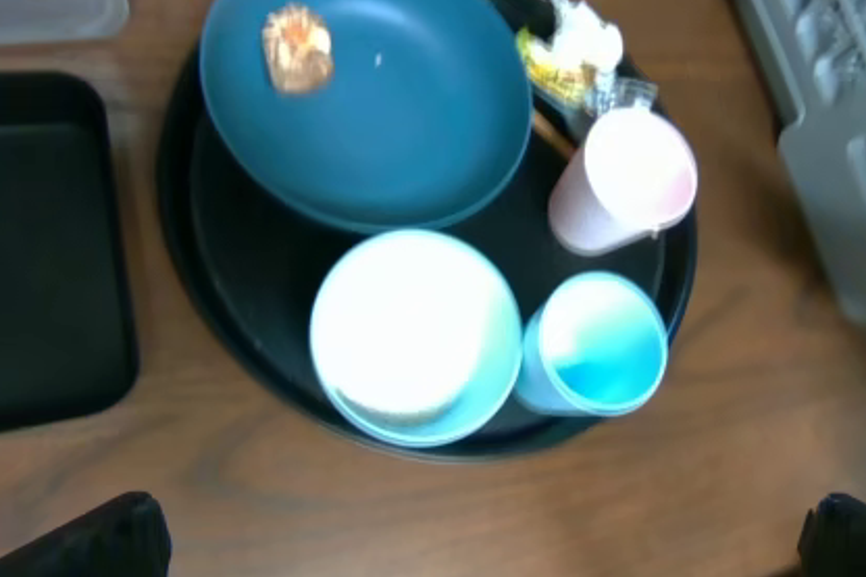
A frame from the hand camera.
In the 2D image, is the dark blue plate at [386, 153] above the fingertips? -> Yes.
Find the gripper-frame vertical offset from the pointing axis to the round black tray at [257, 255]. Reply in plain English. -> Go 8.6 cm down.
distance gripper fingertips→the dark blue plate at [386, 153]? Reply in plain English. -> About 37.8 cm.
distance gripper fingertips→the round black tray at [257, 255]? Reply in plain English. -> About 34.1 cm.
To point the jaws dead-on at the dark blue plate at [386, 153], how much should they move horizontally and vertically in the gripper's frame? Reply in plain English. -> It's 6.9 cm left and 4.3 cm down in the gripper's frame.
